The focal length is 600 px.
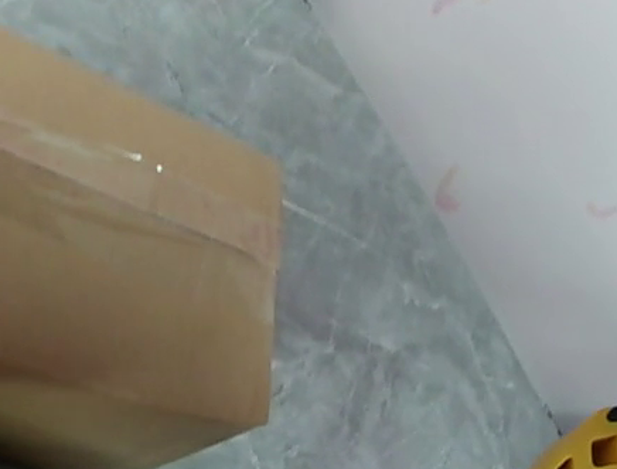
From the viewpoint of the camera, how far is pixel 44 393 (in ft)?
0.604

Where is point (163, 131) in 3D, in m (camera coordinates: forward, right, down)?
(0.238, -0.060, -0.042)

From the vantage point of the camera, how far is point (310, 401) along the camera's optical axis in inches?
17.42

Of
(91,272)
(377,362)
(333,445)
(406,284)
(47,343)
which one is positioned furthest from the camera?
(406,284)

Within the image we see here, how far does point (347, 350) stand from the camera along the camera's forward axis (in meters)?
0.490

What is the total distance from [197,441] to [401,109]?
585 mm

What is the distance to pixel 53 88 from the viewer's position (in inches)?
8.27

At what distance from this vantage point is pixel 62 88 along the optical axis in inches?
8.37

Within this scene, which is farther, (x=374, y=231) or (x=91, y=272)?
(x=374, y=231)

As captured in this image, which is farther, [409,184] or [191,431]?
[409,184]

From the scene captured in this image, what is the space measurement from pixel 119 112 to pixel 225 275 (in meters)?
0.078

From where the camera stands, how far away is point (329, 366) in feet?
1.543

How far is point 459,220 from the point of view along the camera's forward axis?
2.398 ft

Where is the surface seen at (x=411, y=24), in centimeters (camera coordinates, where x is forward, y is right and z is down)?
(69.7, 12.4, -25.8)

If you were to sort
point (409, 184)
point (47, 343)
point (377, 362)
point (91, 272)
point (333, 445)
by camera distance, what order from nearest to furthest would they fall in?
1. point (47, 343)
2. point (91, 272)
3. point (333, 445)
4. point (377, 362)
5. point (409, 184)

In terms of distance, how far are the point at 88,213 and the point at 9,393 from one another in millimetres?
72

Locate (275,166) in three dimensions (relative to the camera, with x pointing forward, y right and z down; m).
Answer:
(0.275, -0.016, -0.031)

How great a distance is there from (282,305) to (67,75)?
0.947 ft

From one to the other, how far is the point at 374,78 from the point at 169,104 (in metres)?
0.342

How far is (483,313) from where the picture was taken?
643mm

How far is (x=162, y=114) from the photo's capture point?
24.1cm

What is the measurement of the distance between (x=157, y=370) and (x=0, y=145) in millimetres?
97
